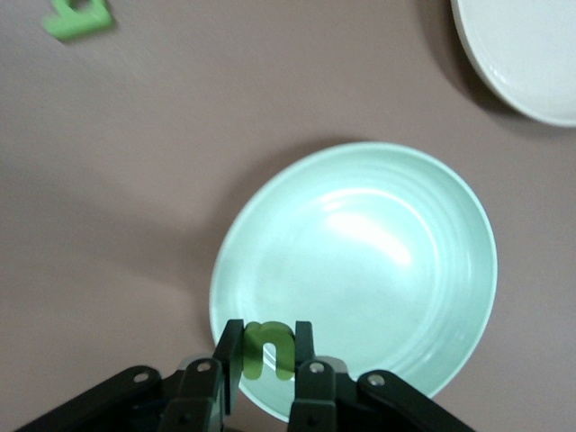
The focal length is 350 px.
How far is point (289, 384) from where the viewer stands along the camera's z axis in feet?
0.797

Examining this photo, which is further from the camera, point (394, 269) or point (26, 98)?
point (394, 269)

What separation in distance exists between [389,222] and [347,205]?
3.4cm

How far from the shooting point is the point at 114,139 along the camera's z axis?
8.02 inches

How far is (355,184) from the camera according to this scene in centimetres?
23.4

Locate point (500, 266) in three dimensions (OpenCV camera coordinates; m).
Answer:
(0.171, 0.038, 0.281)

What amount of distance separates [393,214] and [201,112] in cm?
14.6

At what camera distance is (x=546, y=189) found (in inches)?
10.88

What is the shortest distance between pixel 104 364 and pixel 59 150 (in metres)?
0.138

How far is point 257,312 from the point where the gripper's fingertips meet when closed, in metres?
0.073

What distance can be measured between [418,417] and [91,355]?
212 mm

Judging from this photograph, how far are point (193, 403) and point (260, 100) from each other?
0.175m

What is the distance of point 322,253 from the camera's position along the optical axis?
0.242 meters

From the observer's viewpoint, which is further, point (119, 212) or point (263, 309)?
point (263, 309)

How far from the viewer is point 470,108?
249 mm

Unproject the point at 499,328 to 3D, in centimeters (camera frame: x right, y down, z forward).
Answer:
(17.6, 9.2, 29.3)

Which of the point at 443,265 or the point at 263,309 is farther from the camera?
the point at 443,265

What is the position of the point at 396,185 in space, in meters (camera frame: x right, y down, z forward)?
(0.072, -0.023, 0.239)

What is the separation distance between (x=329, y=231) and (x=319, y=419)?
0.521 ft

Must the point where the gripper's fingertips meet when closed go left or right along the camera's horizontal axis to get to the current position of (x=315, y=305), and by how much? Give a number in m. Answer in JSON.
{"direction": "right", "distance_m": 0.028}

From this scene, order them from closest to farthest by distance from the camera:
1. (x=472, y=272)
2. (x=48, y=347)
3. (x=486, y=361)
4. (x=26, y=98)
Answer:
(x=26, y=98) < (x=48, y=347) < (x=472, y=272) < (x=486, y=361)

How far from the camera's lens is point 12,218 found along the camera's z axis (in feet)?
0.655

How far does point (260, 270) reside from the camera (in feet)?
0.765

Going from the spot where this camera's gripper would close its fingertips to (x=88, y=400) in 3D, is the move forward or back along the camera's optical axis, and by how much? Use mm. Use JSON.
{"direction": "back", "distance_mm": 60}

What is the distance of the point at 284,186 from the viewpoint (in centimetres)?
21.5

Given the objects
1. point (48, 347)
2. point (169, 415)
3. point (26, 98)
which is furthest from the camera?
point (48, 347)

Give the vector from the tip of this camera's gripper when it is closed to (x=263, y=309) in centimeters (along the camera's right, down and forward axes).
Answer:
(-0.8, -0.1, 7.4)
